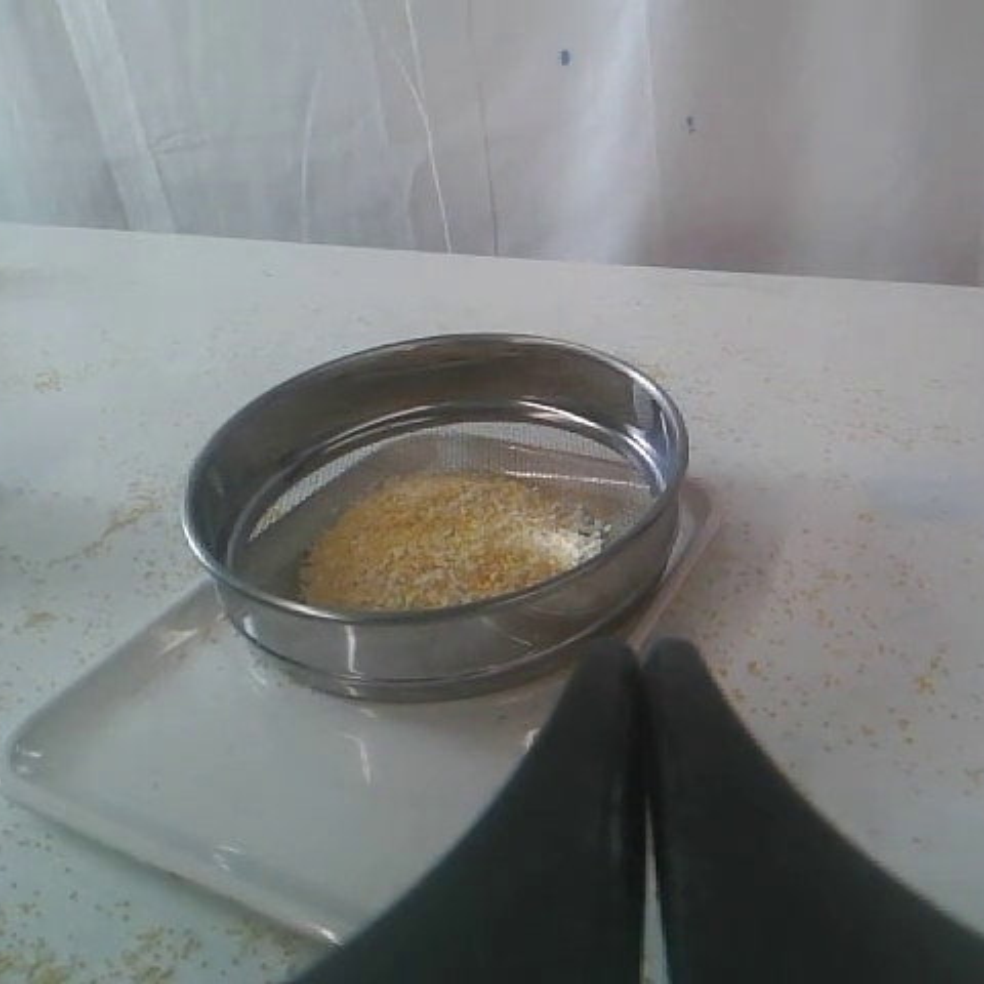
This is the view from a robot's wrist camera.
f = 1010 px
Operator: How much should the claw move across and up or down to aim at the white tray at 306,804?
(a) right: 10.3 centimetres, up: 15.3 centimetres (b) left: 10.3 centimetres, down: 15.3 centimetres (c) right: 10.3 centimetres, down: 15.3 centimetres (d) left: 10.3 centimetres, up: 15.3 centimetres
Robot: (b) left: 10.3 centimetres, down: 15.3 centimetres
Operator: Is the closest approach of the TCP's axis to the sieve at 552,415 within 4 centimetres?
(a) No (b) Yes
Robot: (a) No
Operator: If the end effector travels 8 centimetres straight along where it's pointed, does it stop short of the white tray at 306,804?
(a) Yes (b) No
Robot: (a) Yes
Operator: how far do I still have to push forward to be even with the sieve at 552,415
(a) 127.1 centimetres (b) 69.6 centimetres (c) 38.2 centimetres
Robot: (c) 38.2 centimetres
